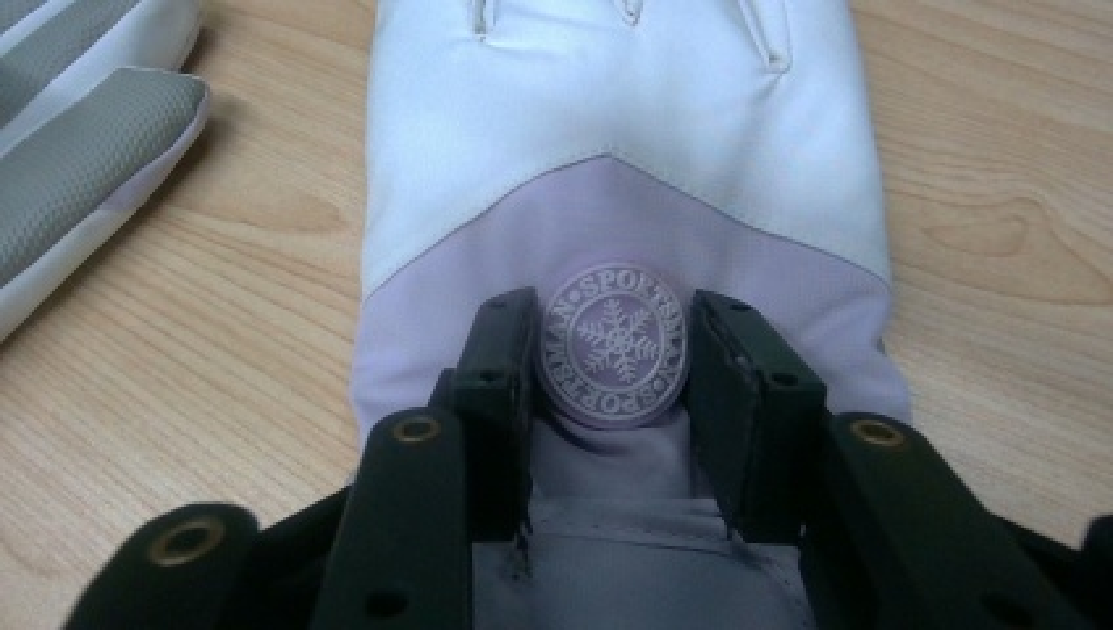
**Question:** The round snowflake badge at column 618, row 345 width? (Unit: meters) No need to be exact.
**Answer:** roughly 0.02 m

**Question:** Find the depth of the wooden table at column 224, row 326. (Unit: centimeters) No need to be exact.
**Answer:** roughly 14 cm

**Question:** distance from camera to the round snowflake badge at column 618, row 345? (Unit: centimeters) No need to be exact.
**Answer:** roughly 9 cm

